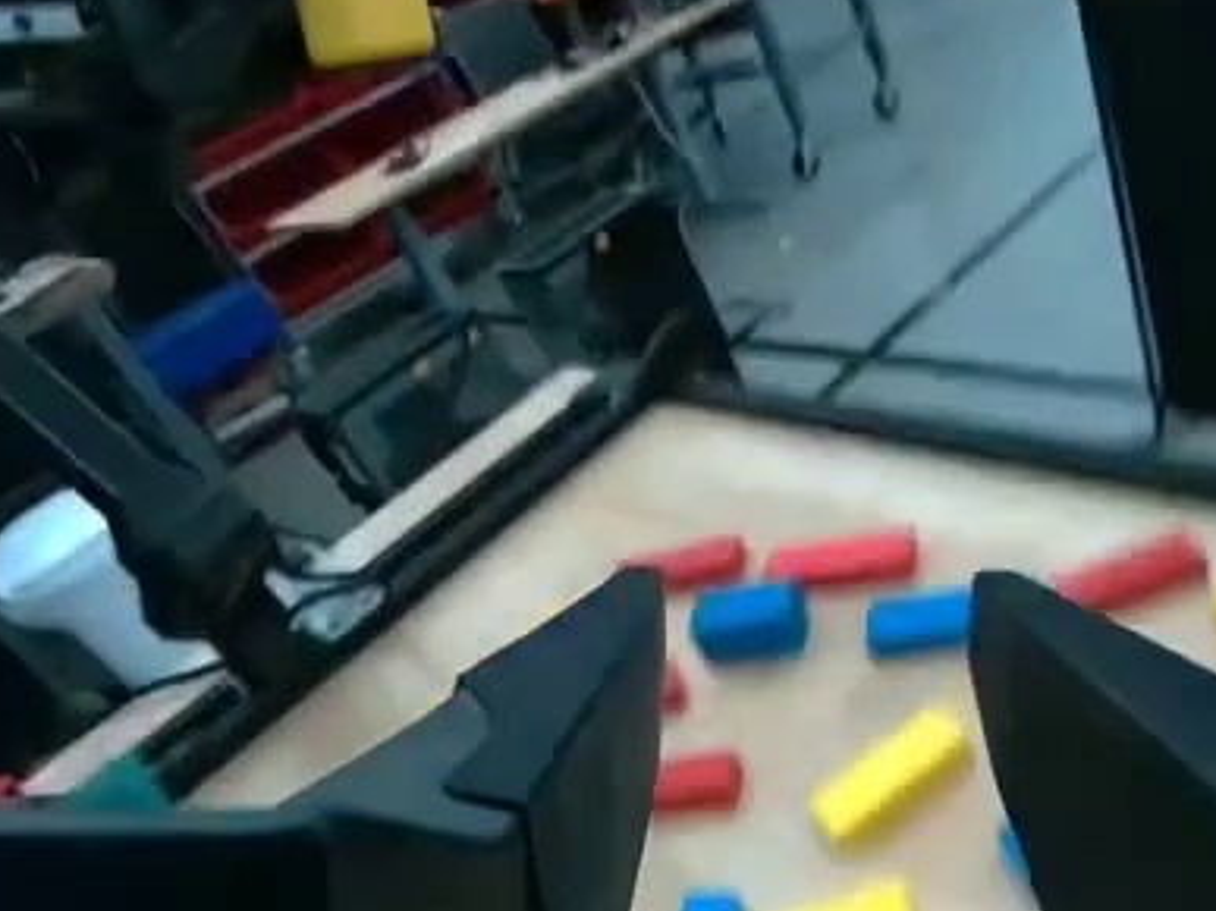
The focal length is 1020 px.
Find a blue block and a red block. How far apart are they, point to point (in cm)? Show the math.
Blue block: at (746, 623), depth ≈ 56.7 cm
Red block: at (849, 560), depth ≈ 59.6 cm
Gap in the image plane ≈ 6.8 cm
Depth gap = 59.6 − 56.7 = 2.9 cm
Straight-line distance = √(gap in the image plane² + depth gap²) = √(6.8² + 2.9²) = 7.4 cm
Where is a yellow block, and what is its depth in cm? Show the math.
Pixel: (871, 793)
Edge pixels: (821, 828), (957, 726)
Size in the image = √((957 − 821)² + (828 − 726)²) = 170 px
Actual size ≈ 7.7 cm
Depth = focal length × actual size ÷ size in the image = 1020 × 7.7 ÷ 170 = 46.2 cm
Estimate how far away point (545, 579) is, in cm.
73.9
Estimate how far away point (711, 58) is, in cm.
484.3
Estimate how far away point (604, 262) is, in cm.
284.7
